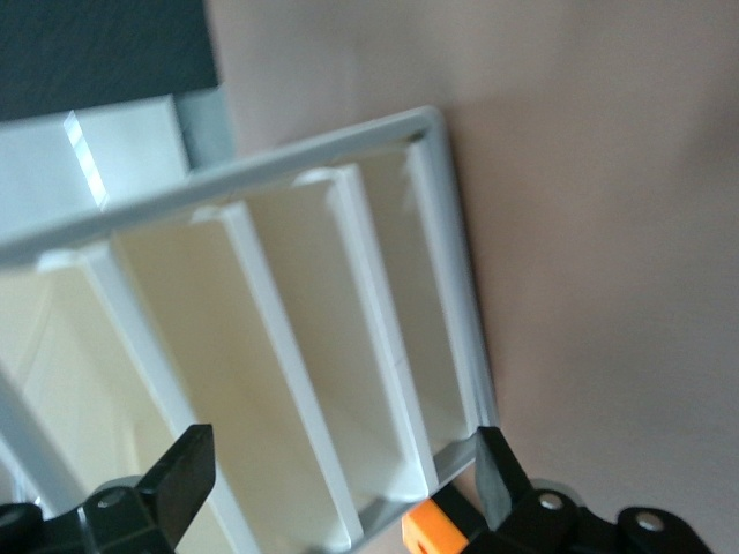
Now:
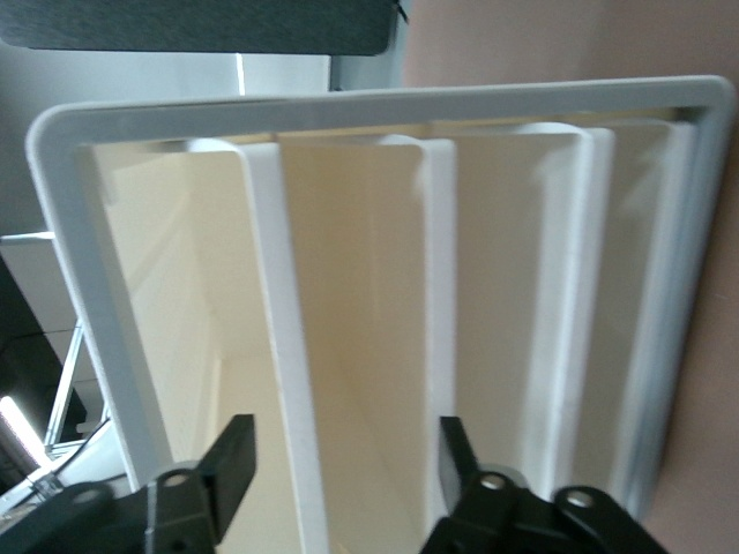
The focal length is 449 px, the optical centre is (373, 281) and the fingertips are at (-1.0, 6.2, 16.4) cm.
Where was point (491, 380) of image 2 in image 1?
[352, 362]
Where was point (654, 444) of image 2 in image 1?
[482, 371]
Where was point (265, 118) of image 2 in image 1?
[88, 228]
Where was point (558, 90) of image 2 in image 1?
[307, 150]
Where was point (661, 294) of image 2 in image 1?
[446, 261]
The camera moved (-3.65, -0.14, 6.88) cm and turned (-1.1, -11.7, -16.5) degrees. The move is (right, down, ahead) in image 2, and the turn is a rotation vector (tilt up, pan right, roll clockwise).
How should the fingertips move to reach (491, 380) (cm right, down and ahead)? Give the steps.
Match in image 1: (352, 362)
Lens distortion: small
Without the rotation = (352, 362) rotated by (1.1, 11.7, 16.5) degrees = (422, 358)
Disparity in x = 422 - 491 = -69 px
Pixels from centre = 422 - 373 = 49 px
Depth = (focal length * move right - pixels from centre * move ahead) / disparity = (449 * (-3.65) - 49 * 6.88) / (-69) = (-1638.85 - 337.12) / (-69) = -1975.97 / (-69) = 28.6 cm
Right of the camera = (x - centre x) * depth / focal length = (491 - 373) * 28.6 / 449 = 7.5 cm
Down from the camera = (y - centre y) * depth / focal length = (380 - 281) * 28.6 / 449 = 6.3 cm
From the fingertips = (right, down, depth) - fingertips = (7.5, 6.3, 28.6) - (-1.0, 6.2, 16.4) = (8.5, 0.1, 12.2) cm
Is that point where the fingertips would close? no
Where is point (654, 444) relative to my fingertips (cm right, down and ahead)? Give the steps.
Match in image 1: (482, 371)
Lens distortion: small
Without the rotation = (482, 371) rotated by (1.1, 11.7, 16.5) degrees = (552, 411)
Disparity in x = 552 - 654 = -102 px
Pixels from centre = 552 - 373 = 179 px
Depth = (focal length * move right - pixels from centre * move ahead) / disparity = (449 * (-3.65) - 179 * 6.88) / (-102) = (-1638.85 - 1231.52) / (-102) = -2870.37 / (-102) = 28.1 cm
Right of the camera ≈ 17.8 cm
Down from the camera ≈ 10.3 cm
From the fingertips = (right, down, depth) - fingertips = (17.8, 10.3, 28.1) - (-1.0, 6.2, 16.4) = (18.8, 4.1, 11.7) cm
Is that point where the fingertips would close? no
